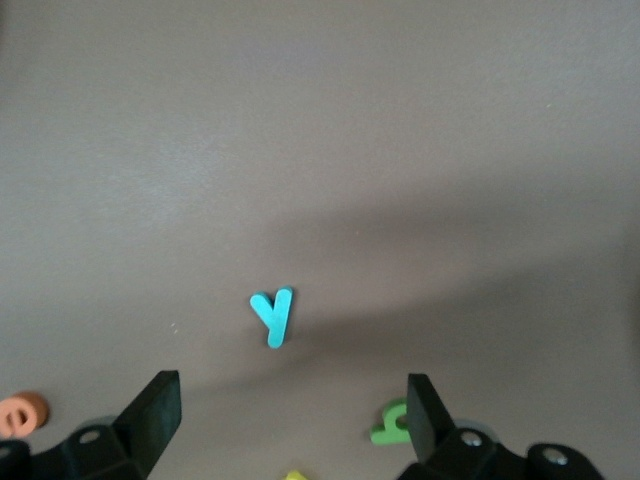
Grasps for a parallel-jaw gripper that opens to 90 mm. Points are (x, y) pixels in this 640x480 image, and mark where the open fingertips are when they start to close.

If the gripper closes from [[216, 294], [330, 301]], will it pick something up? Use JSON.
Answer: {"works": true}

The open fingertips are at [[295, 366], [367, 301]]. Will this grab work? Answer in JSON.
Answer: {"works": false, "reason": "misses"}

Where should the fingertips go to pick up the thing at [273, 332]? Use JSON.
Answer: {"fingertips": [[241, 341], [312, 277]]}

